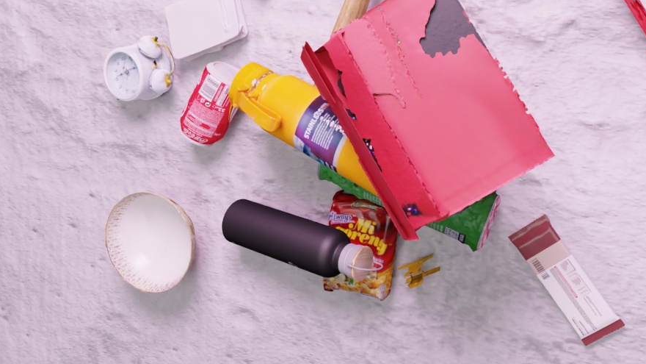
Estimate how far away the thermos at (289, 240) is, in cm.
85.7
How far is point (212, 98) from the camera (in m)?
0.874
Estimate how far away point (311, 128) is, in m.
0.746
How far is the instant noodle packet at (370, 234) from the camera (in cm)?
87.6
